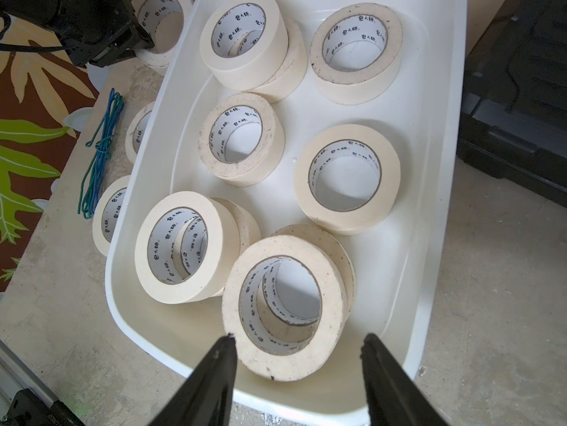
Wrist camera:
Checking pixel <67, 365> against pixel <158, 230>, the one with less depth is pixel <158, 230>.
Relative to the camera, pixel <69, 278> sits at a depth of 424 millimetres.
In this image, the depth of pixel <129, 102> is roughly 479 millimetres.
The depth of pixel <372, 98> is 307 millimetres.
As the crow flies, pixel <108, 338> to pixel <67, 365> is 85 millimetres.
Pixel <69, 278> and pixel <129, 102> sit about 314 millimetres from each other.
Relative to the camera, pixel <108, 338> sits at a depth of 368 millimetres.
The range from the camera to pixel <211, 160> is 329 millimetres.
